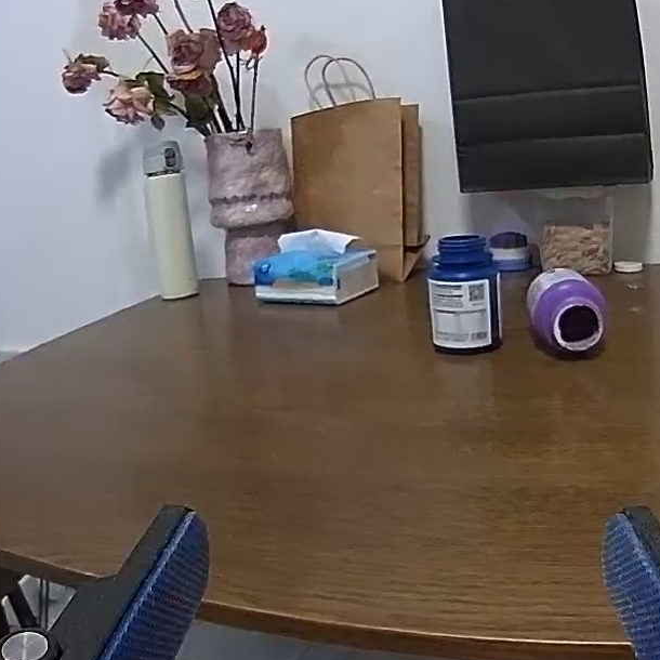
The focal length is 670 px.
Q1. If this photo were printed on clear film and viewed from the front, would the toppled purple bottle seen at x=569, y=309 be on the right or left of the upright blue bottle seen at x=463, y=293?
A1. right

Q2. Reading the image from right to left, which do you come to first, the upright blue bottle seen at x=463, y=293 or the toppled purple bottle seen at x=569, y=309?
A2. the toppled purple bottle

